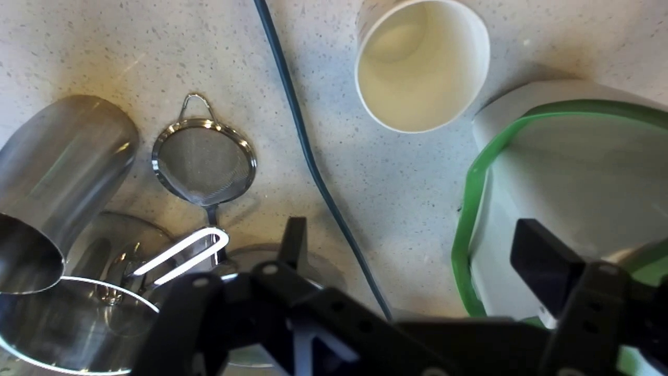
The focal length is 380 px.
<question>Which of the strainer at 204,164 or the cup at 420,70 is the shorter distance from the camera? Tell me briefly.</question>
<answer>The cup is closer to the camera.</answer>
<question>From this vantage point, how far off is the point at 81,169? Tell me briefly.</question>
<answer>28.6 centimeters.</answer>
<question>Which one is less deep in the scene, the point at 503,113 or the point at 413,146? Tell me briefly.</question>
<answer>the point at 503,113</answer>
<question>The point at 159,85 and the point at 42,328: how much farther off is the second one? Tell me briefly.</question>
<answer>Just about 9.6 centimeters.</answer>
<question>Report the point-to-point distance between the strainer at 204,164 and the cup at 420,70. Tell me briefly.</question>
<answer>Close to 22.2 centimeters.</answer>
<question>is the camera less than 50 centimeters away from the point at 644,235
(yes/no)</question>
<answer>yes</answer>
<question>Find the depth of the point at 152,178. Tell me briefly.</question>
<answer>The depth is 39.9 centimeters.</answer>
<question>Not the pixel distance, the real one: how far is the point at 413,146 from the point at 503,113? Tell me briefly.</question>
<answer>About 9.7 centimeters apart.</answer>
